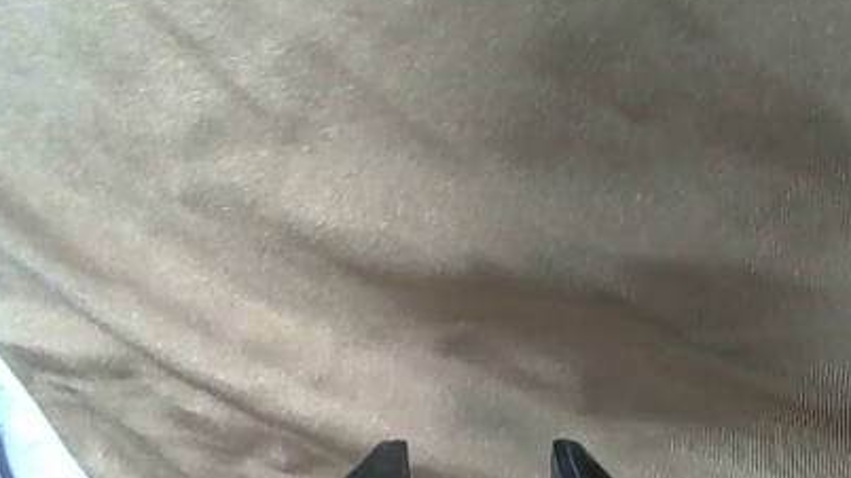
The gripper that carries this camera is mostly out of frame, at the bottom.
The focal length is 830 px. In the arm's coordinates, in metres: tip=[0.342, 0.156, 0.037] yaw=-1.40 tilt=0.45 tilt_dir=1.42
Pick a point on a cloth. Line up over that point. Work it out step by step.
Cloth: pixel (727, 161)
Spot straight below the gripper: (522, 386)
Offset right in the picture ≈ 0.029 m
Offset up in the picture ≈ 0.057 m
Picture right, in the arm's axes = (cos(yaw), sin(yaw)) = (cos(-1.40), sin(-1.40)) = (0.170, -0.985)
Picture up, in the arm's axes = (-sin(yaw), cos(yaw)) = (0.985, 0.170)
Move = offset right × picture right + offset up × picture up = 0.029 × (0.170, -0.985) + 0.057 × (0.985, 0.170) = (0.061, -0.019) m
Target = tip + move = (0.342, 0.156) + (0.061, -0.019) = (0.403, 0.137) m
Length of the move = √(0.061² + (-0.019)²) = 0.064 m
Lined up before moving (within 0.02 m)? 0.064 ≥ 0.02, so no
